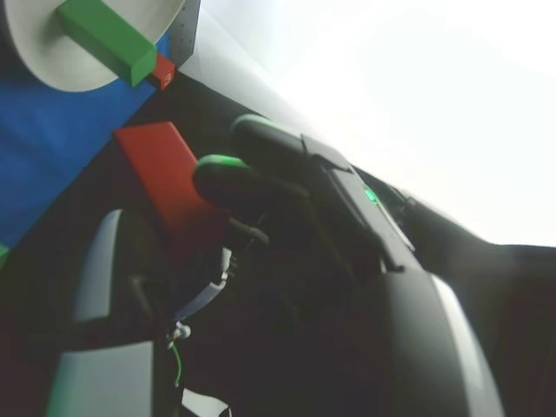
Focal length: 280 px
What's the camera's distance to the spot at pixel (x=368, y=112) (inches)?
18.4 in or so.

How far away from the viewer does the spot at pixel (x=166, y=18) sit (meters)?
Around 0.291 m.

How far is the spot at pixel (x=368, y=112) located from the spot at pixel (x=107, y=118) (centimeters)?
It's about 38.0 cm.

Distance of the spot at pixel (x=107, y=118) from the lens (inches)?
Depth: 14.6 in.

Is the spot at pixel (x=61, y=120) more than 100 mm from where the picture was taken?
yes

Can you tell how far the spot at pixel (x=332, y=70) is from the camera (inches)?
It's roughly 17.0 in from the lens.

